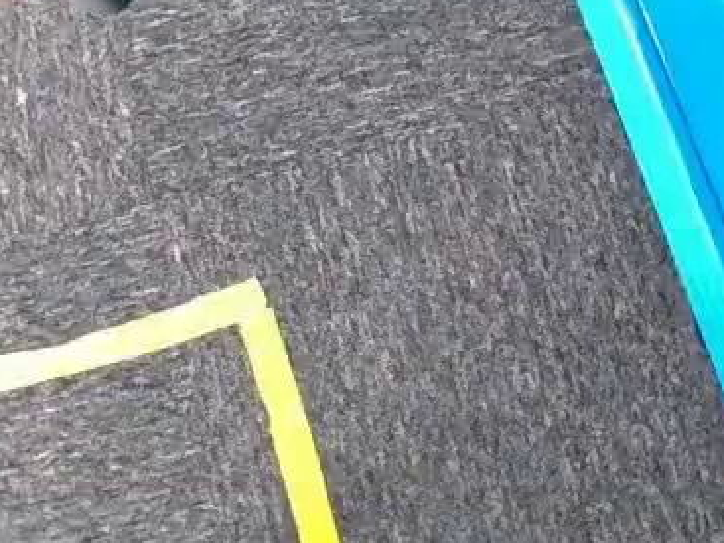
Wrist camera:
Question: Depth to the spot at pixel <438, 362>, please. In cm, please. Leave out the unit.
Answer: 49.6

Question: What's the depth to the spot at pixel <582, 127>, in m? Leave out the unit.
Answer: 0.518

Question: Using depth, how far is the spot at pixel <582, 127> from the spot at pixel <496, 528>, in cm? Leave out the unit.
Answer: 23.6

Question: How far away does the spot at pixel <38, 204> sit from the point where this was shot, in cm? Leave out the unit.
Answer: 52.1

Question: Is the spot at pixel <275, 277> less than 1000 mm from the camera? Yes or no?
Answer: Yes.

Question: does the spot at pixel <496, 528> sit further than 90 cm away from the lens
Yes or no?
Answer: No.

